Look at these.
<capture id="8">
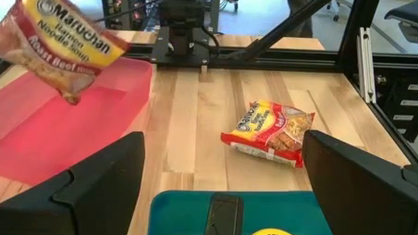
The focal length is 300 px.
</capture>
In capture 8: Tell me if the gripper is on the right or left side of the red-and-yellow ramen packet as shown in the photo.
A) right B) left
A
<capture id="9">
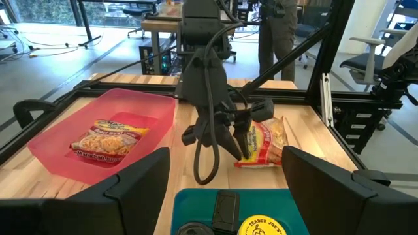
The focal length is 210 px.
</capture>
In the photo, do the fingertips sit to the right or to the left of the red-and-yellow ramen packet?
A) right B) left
A
